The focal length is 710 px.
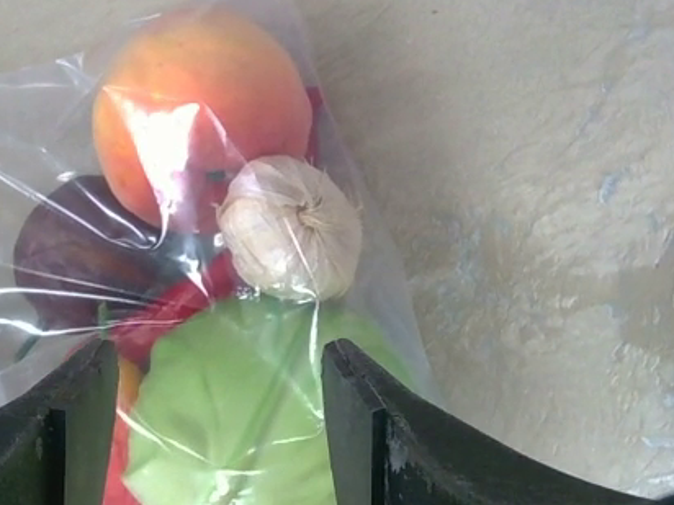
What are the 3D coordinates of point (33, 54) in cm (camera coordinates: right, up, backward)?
(-14.4, 9.4, -32.0)

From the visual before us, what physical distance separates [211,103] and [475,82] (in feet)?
0.34

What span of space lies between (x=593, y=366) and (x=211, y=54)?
16.8cm

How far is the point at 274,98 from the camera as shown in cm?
23.0

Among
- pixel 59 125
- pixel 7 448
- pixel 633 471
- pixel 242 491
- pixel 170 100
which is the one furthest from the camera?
pixel 59 125

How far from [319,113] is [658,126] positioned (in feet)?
0.39

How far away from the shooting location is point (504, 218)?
10.57 inches

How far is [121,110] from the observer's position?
0.23 meters

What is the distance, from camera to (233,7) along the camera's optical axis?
0.30 m

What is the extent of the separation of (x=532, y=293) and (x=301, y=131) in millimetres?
101

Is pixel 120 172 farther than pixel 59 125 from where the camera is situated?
No

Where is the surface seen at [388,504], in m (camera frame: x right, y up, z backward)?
(0.007, -0.033, -0.094)

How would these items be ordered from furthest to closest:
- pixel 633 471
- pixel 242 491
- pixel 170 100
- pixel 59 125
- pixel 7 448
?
pixel 59 125 → pixel 633 471 → pixel 170 100 → pixel 242 491 → pixel 7 448

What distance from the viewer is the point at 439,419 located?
102mm

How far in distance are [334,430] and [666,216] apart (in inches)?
6.63

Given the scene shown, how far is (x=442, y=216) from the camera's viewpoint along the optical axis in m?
0.27

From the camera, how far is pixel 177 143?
0.23 metres

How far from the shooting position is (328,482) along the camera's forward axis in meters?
0.20

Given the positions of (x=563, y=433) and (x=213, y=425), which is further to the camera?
(x=563, y=433)

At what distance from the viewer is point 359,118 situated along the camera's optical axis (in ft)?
0.93

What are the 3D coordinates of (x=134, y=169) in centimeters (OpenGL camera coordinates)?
(-6.8, 2.8, -23.2)

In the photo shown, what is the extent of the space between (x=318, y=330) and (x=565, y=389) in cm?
9.9

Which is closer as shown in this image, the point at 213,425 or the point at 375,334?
the point at 213,425
